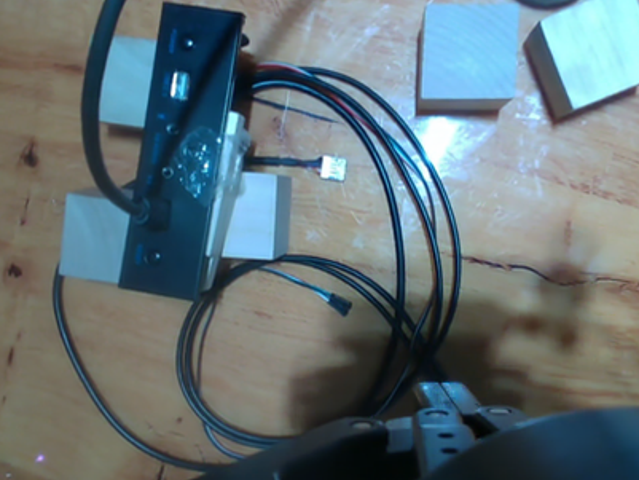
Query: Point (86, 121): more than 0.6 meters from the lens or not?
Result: no
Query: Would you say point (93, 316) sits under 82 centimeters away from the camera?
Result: yes
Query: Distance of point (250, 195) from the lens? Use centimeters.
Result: 39.4 centimeters or so.
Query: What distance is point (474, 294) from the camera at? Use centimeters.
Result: The depth is 43.3 centimeters.
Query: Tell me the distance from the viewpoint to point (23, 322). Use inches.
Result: 18.4 inches, roughly.
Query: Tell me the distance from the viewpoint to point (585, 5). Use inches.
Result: It's 14.6 inches away.
